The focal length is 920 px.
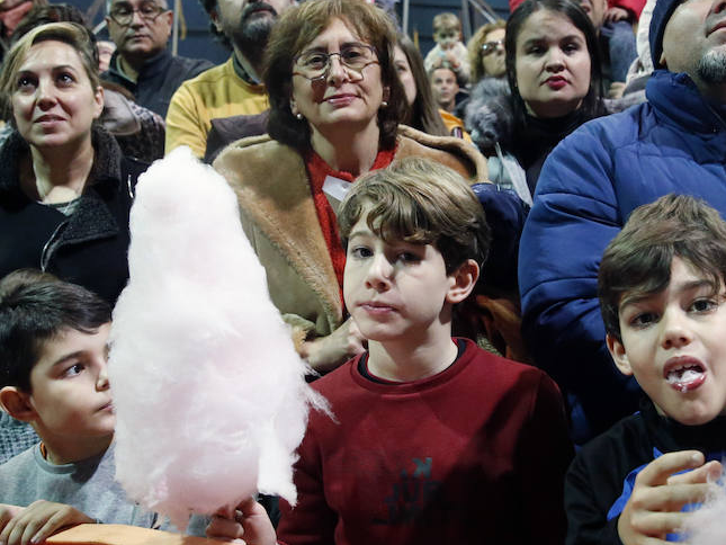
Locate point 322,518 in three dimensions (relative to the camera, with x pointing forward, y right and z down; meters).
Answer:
(1.61, -0.07, 0.43)

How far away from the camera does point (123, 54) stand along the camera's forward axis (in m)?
3.78

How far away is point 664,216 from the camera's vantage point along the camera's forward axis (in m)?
1.29

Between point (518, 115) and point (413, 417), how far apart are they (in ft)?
3.88

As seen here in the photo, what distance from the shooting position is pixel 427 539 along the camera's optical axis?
1.51 m

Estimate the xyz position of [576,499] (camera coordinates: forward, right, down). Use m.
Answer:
(1.28, 0.30, 0.32)

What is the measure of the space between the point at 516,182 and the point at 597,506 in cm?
127

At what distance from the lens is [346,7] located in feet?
6.90

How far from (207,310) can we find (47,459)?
31.2 inches

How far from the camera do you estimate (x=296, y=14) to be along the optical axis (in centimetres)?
213

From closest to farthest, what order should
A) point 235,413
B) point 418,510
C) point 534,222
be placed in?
point 235,413
point 418,510
point 534,222

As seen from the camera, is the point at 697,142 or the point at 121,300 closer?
the point at 121,300

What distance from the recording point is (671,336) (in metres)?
1.17

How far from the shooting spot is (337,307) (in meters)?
2.01

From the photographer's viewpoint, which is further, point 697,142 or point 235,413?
point 697,142

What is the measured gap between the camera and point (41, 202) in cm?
236

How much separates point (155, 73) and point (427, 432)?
2.67m

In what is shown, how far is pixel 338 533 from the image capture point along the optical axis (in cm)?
159

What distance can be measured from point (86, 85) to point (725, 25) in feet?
4.96

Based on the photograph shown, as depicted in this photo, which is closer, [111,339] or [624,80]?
[111,339]

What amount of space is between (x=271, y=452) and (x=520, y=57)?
1.56 m

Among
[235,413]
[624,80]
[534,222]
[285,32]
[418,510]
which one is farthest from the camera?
[624,80]

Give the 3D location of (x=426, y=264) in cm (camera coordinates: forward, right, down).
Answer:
(158, 11, -1)
